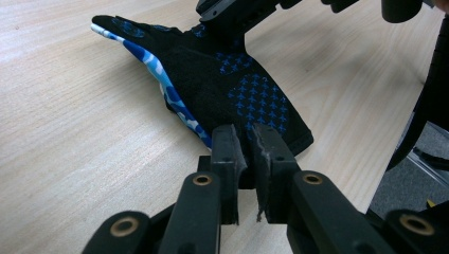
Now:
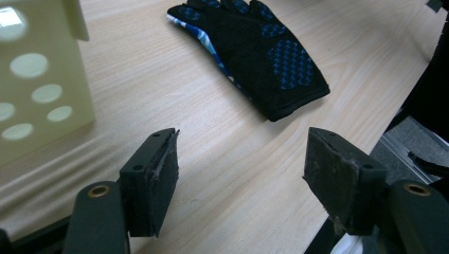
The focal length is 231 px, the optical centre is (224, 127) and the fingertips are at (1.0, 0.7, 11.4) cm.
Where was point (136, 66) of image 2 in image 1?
[28, 134]
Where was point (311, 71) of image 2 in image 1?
[287, 115]
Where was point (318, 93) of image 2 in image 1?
[297, 147]
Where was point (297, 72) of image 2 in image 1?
[267, 120]
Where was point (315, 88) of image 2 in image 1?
[292, 140]
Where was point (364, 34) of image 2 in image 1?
[348, 46]
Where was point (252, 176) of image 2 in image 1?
out of view
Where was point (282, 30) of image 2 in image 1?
[248, 61]
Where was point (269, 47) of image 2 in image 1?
[230, 86]
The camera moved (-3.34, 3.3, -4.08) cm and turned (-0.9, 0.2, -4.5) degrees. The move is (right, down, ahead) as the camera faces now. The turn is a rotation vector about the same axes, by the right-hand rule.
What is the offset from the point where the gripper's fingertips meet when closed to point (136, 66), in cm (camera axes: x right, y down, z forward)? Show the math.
In image 1: (28, 134)
Lens distortion: small
With the camera's turn undone = (28, 134) rotated by (0.9, -0.2, 4.5) degrees = (27, 115)
Parallax in x = 27 - 136 = -109 px
Pixels from centre = 27 - 224 = -197 px
Depth = (focal length * move right - pixels from centre * move ahead) / parallax = (231 * (-3.34) - (-197) * (-4.08)) / (-109) = (-771.54 - 803.76) / (-109) = -1575.3 / (-109) = 14.5 cm
Right of the camera = (x - centre x) * depth / focal length = (136 - 224) * 14.5 / 231 = -5.5 cm
Down from the camera = (y - centre y) * depth / focal length = (66 - 127) * 14.5 / 231 = -3.8 cm
From the fingertips = (right, down, depth) - fingertips = (-5.5, -3.8, 14.5) - (1.0, 0.7, 11.4) = (-6.5, -4.5, 3.1) cm
Would closing now pinch that exact spot? no
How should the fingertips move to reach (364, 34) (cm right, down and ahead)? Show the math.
In image 1: (348, 46)
Lens distortion: small
With the camera's turn undone = (348, 46) rotated by (0.9, -0.2, 4.5) degrees = (354, 52)
Parallax in y = 52 - 34 = 18 px
Pixels from centre = 52 - 127 = -75 px
Depth = (focal length * move down - pixels from centre * move ahead) / parallax = (231 * 3.3 - (-75) * (-4.08)) / 18 = (762.3 - 306) / 18 = 456.3 / 18 = 25.4 cm
Right of the camera: about 15.6 cm
Down from the camera: about -10.3 cm
From the fingertips = (right, down, depth) - fingertips = (15.6, -10.3, 25.4) - (1.0, 0.7, 11.4) = (14.6, -11.0, 14.0) cm
Would closing now pinch that exact spot? no
